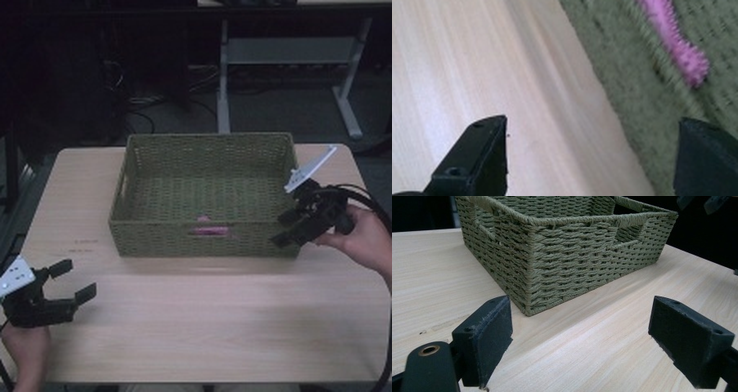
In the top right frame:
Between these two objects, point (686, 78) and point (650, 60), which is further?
point (686, 78)

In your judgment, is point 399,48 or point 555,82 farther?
point 399,48

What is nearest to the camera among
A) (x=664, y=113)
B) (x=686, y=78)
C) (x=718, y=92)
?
(x=664, y=113)

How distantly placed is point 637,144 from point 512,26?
0.140 meters

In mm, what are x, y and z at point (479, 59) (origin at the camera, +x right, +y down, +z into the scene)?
(-69, -31, 276)

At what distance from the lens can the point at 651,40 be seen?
0.439 feet

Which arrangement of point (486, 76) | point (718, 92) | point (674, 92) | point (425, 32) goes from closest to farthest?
point (674, 92) < point (718, 92) < point (486, 76) < point (425, 32)

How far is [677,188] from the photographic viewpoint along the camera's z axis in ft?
0.338

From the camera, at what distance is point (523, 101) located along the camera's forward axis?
0.851 feet

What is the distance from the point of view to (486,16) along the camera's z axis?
0.289 m

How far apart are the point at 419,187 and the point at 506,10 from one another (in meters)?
0.156

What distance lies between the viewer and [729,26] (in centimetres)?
26.0

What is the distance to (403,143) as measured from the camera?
0.853 ft

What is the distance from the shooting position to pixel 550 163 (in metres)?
0.241

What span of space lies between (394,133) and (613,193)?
174mm

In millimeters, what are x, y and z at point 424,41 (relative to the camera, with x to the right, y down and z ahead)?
(-118, -47, 288)

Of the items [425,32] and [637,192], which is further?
[425,32]

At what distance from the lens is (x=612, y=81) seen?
22.0cm

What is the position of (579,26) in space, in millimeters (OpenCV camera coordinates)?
(10, -51, 248)

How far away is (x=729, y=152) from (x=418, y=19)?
28.4cm

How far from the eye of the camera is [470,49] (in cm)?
28.0

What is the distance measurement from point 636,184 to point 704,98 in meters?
0.077

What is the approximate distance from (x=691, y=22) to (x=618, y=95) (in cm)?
9.3
